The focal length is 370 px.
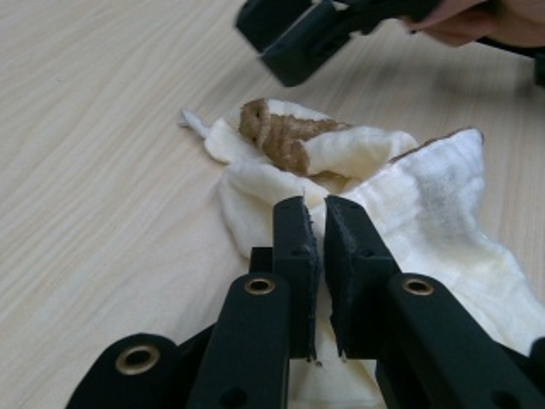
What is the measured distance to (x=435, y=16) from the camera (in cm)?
18.2

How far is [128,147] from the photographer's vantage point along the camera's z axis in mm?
213

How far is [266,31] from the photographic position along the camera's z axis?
0.625ft

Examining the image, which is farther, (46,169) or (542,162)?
(542,162)

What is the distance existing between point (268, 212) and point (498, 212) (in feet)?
0.422

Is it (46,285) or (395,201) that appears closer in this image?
(395,201)

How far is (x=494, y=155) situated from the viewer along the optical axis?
0.732 feet

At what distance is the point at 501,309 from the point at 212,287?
11.5 cm

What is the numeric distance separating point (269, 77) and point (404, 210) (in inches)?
6.46

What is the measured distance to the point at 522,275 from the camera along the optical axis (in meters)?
0.140

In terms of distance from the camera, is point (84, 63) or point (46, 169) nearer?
point (46, 169)

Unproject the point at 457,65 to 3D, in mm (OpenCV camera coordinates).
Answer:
(143, -108, 282)

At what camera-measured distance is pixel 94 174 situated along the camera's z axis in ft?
0.655

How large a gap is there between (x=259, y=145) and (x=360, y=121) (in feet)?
0.261

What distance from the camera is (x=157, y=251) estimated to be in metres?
0.174

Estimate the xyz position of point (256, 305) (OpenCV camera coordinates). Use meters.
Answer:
(-0.003, 0.018, 0.067)

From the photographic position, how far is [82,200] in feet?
0.621

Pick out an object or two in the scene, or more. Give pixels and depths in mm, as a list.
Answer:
- brown stain (278, 135): 183 mm
- cloth (423, 200): 133 mm
